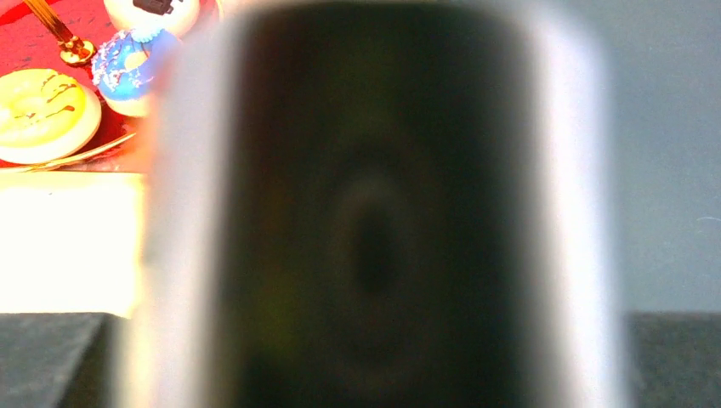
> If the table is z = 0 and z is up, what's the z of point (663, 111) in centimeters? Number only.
0.0
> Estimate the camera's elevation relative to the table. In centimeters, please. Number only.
19.8
